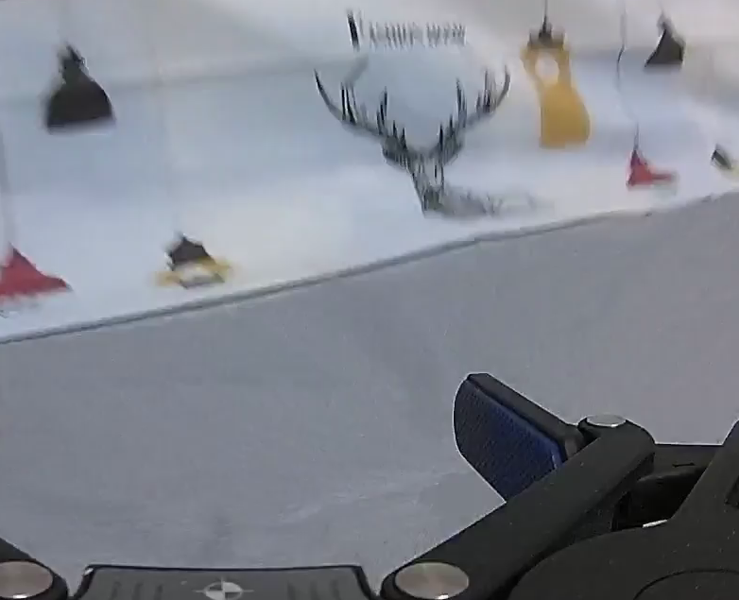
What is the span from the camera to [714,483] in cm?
8.0

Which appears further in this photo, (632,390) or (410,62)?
(410,62)

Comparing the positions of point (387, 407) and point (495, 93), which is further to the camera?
point (495, 93)

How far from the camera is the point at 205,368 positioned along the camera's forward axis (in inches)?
15.90

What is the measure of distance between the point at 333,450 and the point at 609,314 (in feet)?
0.668

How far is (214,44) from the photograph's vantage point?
0.505 metres

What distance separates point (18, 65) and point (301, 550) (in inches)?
16.16

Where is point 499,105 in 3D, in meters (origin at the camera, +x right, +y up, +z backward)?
(0.115, 0.162, -0.583)

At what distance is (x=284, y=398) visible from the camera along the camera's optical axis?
379 millimetres

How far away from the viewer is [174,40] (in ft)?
1.626

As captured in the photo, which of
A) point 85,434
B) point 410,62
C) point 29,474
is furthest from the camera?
point 410,62

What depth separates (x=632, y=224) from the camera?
542 millimetres

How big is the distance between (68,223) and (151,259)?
0.074 meters

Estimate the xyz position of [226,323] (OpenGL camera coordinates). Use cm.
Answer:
(-9.1, -1.6, -44.6)

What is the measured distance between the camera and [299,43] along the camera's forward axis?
523 mm

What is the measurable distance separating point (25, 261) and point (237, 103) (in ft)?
0.672

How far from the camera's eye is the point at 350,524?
0.303 m

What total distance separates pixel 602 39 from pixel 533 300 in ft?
0.975

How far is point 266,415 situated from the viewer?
1.204 ft

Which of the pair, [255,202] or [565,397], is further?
[255,202]

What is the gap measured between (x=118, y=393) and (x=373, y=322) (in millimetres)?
160

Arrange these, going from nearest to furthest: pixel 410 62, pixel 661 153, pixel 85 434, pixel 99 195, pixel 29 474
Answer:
pixel 29 474
pixel 85 434
pixel 99 195
pixel 410 62
pixel 661 153

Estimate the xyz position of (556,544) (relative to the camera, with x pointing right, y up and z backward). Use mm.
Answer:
(21, -27, -73)
